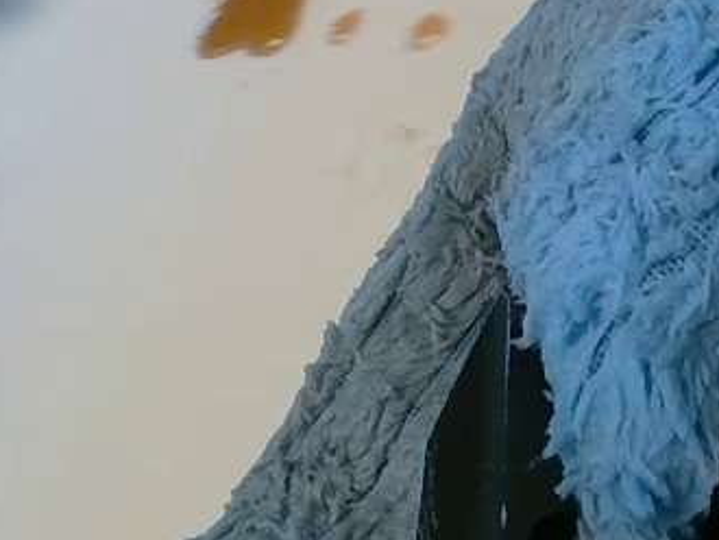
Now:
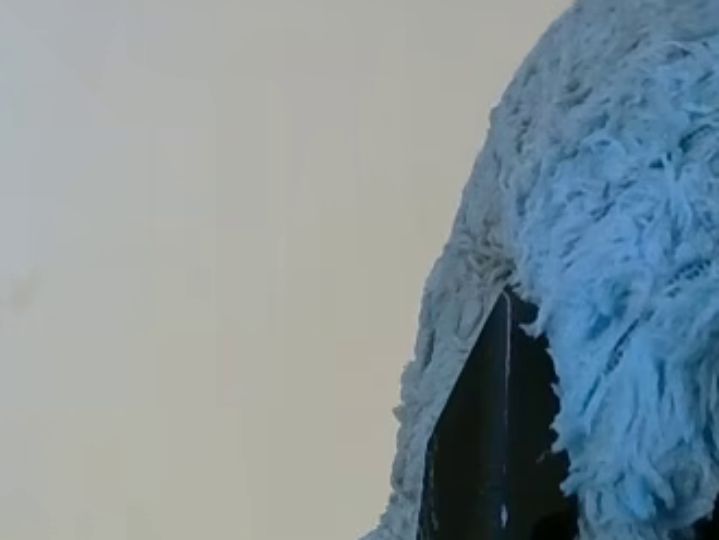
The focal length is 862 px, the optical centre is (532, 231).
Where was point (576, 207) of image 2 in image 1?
moved
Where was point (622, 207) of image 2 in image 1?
moved
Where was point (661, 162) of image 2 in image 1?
moved
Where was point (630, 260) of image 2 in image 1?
moved
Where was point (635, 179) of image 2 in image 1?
moved
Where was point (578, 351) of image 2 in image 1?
moved
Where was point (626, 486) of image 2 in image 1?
moved
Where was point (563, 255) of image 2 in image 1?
moved
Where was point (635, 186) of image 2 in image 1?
moved
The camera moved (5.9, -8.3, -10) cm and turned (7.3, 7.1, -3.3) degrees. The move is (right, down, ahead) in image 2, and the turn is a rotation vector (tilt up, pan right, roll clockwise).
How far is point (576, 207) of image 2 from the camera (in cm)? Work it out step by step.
Same point in image 1: it moved, so can't triangulate
Depth ≈ 9.1 cm
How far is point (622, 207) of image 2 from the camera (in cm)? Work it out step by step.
Same point in image 1: it moved, so can't triangulate
Depth ≈ 8.7 cm
